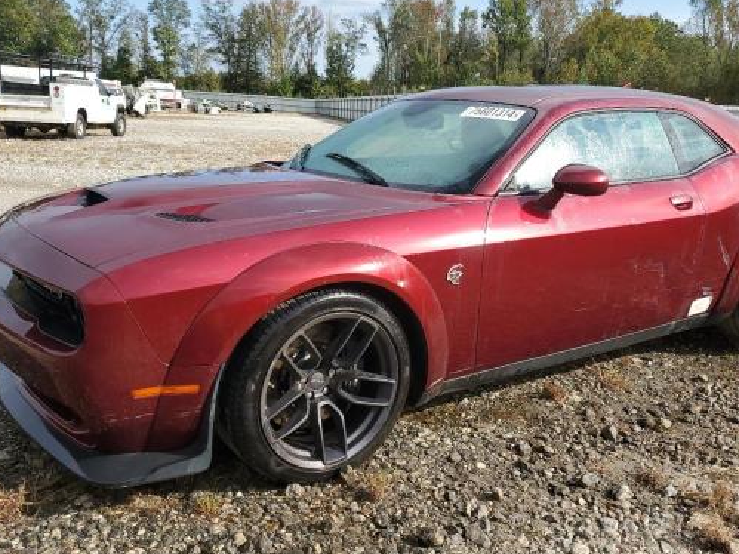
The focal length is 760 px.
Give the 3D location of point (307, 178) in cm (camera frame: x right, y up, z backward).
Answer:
(-28, 45, -350)

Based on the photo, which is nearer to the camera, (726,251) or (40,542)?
(40,542)

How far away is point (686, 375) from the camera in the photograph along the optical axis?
408 cm

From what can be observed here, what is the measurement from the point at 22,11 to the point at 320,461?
290 feet

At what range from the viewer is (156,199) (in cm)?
307

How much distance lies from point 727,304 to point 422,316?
2.13 meters

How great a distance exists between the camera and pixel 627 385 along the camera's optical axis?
390 cm

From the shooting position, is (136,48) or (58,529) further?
(136,48)

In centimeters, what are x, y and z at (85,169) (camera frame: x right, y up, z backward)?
(-479, 181, -1309)

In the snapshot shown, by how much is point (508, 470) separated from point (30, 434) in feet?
5.84

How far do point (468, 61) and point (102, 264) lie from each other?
2867 inches

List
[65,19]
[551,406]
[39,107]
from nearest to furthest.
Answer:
[551,406], [39,107], [65,19]

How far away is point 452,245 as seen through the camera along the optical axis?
296 cm

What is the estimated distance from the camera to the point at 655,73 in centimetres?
5642

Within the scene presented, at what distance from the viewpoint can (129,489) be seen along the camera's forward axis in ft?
9.03

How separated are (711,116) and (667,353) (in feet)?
4.54

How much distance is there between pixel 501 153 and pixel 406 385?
111 centimetres

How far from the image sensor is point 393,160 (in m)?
3.58

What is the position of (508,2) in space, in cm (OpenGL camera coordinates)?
(1220, 2405, -6589)

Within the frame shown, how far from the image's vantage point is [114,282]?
2.39 m

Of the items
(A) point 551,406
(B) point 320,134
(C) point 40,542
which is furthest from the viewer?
(B) point 320,134

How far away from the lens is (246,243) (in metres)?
2.60

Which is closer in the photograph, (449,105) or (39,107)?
(449,105)
